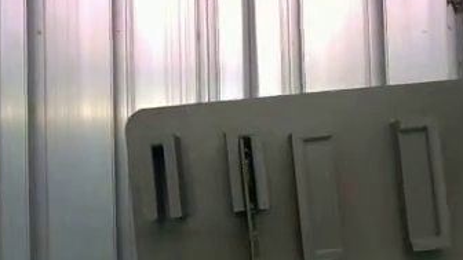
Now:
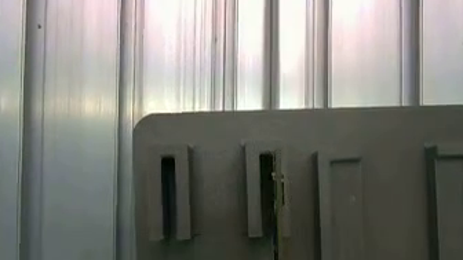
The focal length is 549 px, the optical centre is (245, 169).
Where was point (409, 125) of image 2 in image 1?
[373, 104]
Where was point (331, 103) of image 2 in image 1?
[305, 90]
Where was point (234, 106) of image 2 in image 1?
[218, 97]
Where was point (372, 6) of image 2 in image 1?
[340, 0]
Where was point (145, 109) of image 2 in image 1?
[137, 105]
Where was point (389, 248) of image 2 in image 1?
[363, 218]
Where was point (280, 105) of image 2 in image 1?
[259, 94]
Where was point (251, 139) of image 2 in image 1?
[231, 125]
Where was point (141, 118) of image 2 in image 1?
[133, 113]
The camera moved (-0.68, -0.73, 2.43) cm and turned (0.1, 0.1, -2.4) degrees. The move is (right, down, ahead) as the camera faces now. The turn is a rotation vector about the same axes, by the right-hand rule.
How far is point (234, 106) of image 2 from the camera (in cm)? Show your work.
In image 1: (218, 97)
Lens distortion: small
Without the rotation = (218, 97) rotated by (-0.1, -0.1, 2.4) degrees = (220, 97)
Disparity in x = 220 − 234 = -14 px
Pixels from centre = 220 − 245 = -25 px
Depth = (focal length × move right − pixels from centre × move ahead) / disparity = (549 × (-0.68) − (-25) × 2.43) / (-14) = (-373.32 − (-60.75)) / (-14) = -312.57 / (-14) = 22.3 cm
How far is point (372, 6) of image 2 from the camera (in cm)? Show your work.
In image 1: (340, 0)
Lens distortion: small
Without the rotation = (340, 0) rotated by (-0.1, -0.1, 2.4) degrees = (346, 5)
Disparity in x = 346 − 372 = -26 px
Pixels from centre = 346 − 245 = 101 px
Depth = (focal length × move right − pixels from centre × move ahead) / disparity = (549 × (-0.68) − 101 × 2.43) / (-26) = (-373.32 − 245.43) / (-26) = -618.75 / (-26) = 23.8 cm
